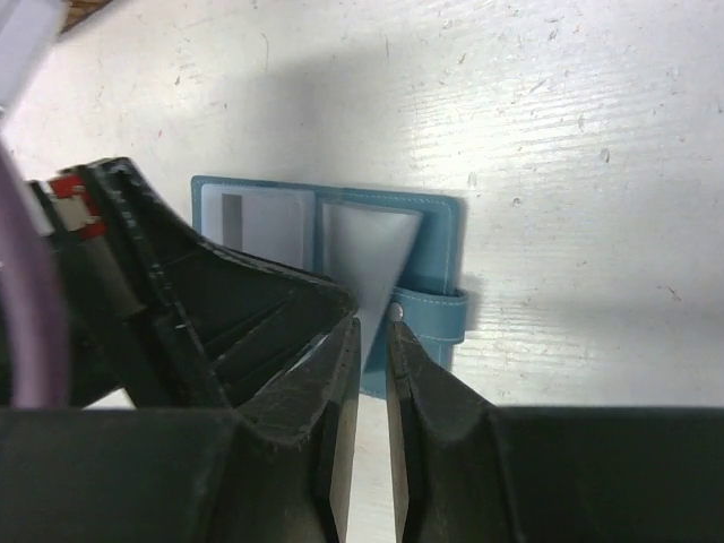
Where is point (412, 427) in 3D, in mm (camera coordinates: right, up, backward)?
(8, -24, -74)

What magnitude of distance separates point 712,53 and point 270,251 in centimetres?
21.0

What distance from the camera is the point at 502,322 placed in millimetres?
216

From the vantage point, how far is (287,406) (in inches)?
3.19

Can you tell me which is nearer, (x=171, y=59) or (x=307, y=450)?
(x=307, y=450)

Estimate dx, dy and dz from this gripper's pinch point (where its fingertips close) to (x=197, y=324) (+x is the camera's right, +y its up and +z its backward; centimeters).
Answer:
(-6.3, -0.1, -3.3)

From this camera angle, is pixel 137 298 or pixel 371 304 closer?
pixel 137 298

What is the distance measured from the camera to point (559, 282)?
0.20 meters

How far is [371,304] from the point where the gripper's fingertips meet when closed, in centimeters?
8.8

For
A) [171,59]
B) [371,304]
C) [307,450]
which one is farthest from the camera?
[171,59]

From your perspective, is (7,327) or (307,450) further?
(7,327)

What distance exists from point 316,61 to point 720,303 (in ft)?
0.66

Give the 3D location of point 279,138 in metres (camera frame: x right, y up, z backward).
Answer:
(-0.042, 0.069, -0.256)

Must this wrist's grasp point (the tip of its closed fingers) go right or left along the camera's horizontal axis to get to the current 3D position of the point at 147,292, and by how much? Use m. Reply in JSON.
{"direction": "left", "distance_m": 0.074}

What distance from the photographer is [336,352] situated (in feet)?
0.37

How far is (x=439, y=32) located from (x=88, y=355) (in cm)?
18.3

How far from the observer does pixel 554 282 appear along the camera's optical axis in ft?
0.66

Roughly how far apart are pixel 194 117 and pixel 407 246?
150 millimetres

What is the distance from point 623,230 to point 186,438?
193 millimetres

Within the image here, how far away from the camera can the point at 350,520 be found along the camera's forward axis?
10.95 inches

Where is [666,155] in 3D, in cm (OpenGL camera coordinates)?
(11.2, 4.3, -17.5)

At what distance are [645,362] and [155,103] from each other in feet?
0.95

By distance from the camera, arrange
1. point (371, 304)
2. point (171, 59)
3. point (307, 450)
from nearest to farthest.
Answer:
1. point (307, 450)
2. point (371, 304)
3. point (171, 59)

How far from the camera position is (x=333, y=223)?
0.24 meters

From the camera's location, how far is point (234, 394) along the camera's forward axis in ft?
0.62

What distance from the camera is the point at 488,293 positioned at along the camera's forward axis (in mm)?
217

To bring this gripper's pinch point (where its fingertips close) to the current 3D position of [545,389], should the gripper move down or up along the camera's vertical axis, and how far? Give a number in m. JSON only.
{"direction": "down", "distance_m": 0.034}
